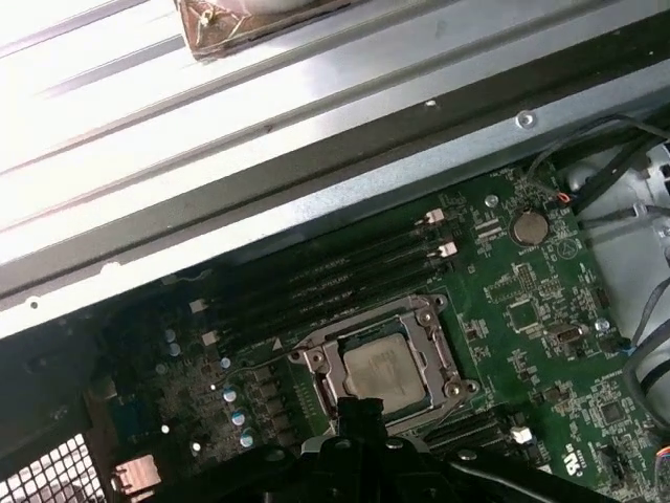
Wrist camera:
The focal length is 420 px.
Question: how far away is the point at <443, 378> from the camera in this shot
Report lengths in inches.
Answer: The distance from the camera to the point at <443, 378> is 9.8in.

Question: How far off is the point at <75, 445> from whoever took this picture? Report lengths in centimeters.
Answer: The distance from the camera to the point at <75, 445> is 21.4cm.

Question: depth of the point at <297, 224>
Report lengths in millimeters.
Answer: The z-distance from the camera to the point at <297, 224> is 109mm.

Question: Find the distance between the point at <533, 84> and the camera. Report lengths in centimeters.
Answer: Relative to the camera, the point at <533, 84> sits at a depth of 10.6cm.

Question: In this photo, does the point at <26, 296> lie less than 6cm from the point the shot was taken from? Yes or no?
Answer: no

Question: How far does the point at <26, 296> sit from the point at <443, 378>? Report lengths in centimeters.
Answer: From the point at <443, 378> to the point at <26, 296> it is 21.2cm.

